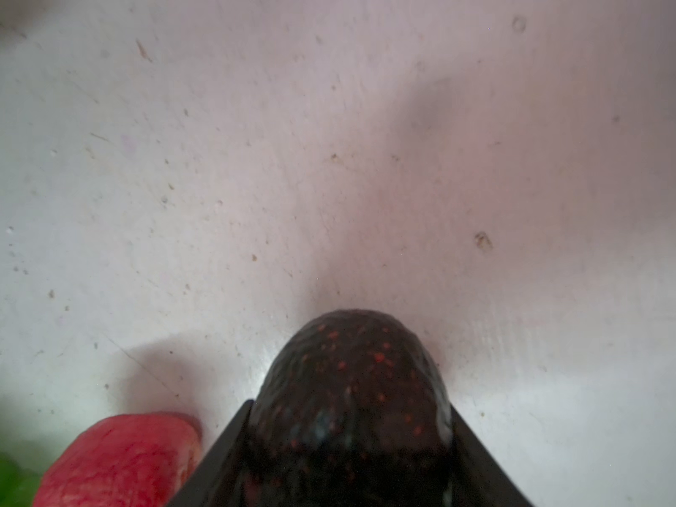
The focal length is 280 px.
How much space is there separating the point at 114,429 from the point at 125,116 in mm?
114

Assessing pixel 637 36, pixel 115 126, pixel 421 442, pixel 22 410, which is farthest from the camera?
pixel 22 410

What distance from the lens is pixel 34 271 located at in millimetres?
131

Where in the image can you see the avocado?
(349, 351)

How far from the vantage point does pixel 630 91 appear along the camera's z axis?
9.3cm

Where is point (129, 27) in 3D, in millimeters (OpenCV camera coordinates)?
(-79, -81, 109)

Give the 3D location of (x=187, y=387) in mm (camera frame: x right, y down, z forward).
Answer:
(-68, 57, 130)

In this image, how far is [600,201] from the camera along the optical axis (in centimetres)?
9.9

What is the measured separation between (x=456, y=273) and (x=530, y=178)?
0.134 feet

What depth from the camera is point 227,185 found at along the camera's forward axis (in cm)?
11.3

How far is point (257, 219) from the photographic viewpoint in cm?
11.4

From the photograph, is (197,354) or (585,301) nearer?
(585,301)

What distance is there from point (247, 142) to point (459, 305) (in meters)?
0.102

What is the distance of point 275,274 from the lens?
0.384ft

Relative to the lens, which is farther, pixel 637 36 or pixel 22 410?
pixel 22 410

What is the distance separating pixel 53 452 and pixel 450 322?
0.205 metres

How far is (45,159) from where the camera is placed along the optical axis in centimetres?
12.2

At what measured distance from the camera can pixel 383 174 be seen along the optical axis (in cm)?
10.6
